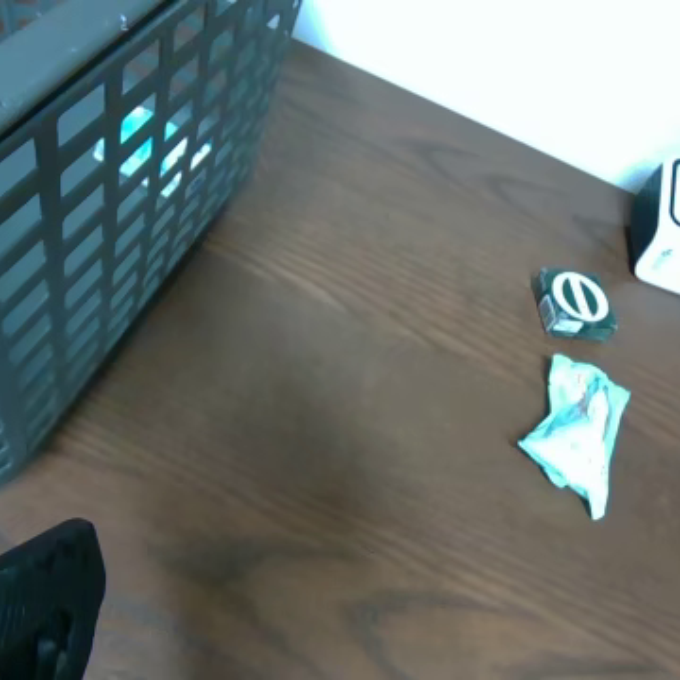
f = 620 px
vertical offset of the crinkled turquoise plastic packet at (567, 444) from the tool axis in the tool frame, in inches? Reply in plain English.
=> In the tool frame, the vertical correction needed to align with the crinkled turquoise plastic packet at (567, 444) is 7.5 inches down.
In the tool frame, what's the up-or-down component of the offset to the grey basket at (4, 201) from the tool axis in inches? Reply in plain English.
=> In the wrist view, the vertical jog that puts the tool tip in line with the grey basket at (4, 201) is 1.2 inches up.
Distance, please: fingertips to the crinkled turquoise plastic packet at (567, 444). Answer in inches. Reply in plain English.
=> Right now, the crinkled turquoise plastic packet at (567, 444) is 14.7 inches from the gripper tips.
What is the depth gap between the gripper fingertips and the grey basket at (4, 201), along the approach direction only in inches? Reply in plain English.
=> In the gripper's forward direction, the gap from the tips to the grey basket at (4, 201) measures 4.2 inches.
